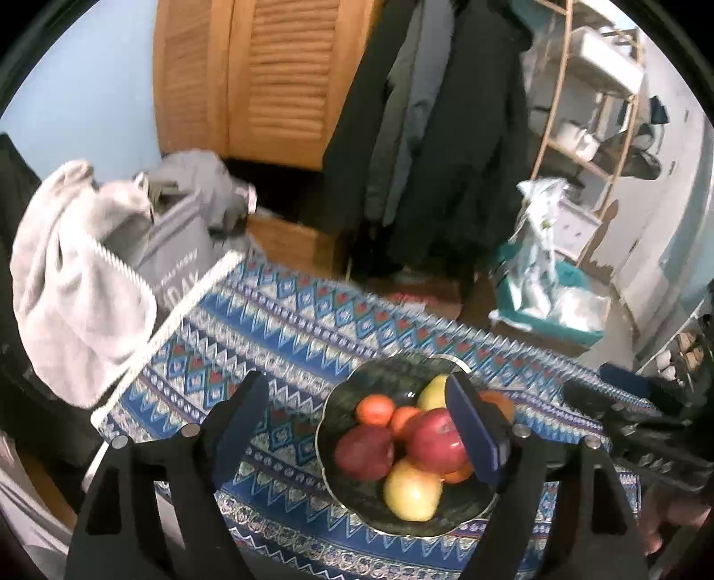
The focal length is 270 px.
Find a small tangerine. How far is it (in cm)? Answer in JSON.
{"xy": [374, 410], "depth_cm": 31.0}
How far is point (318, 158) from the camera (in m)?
0.636
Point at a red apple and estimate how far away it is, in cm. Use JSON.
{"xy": [435, 441], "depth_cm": 22.2}
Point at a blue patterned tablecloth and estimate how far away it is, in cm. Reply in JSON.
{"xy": [267, 338], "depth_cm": 39.6}
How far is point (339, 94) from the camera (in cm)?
49.9
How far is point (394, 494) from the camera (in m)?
0.230
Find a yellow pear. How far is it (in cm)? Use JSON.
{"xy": [412, 488], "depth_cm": 22.7}
